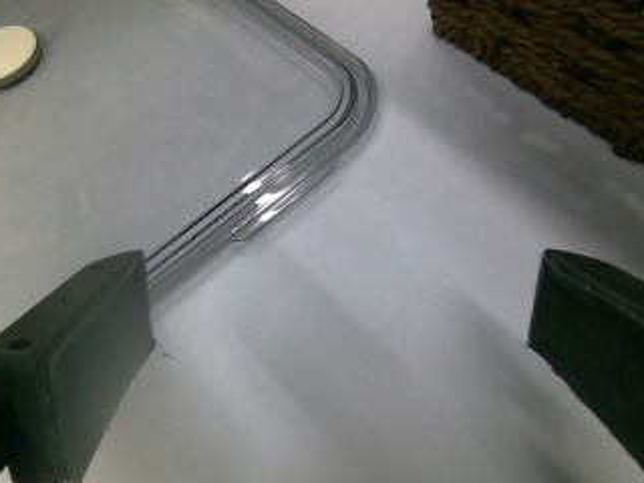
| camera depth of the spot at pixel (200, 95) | 17 cm |
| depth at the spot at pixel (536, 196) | 13 cm |
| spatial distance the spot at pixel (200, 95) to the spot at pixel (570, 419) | 16 cm |
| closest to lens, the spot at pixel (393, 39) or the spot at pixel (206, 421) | The spot at pixel (206, 421) |
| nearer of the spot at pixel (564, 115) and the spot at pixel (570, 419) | The spot at pixel (570, 419) |
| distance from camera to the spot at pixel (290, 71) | 17 cm |
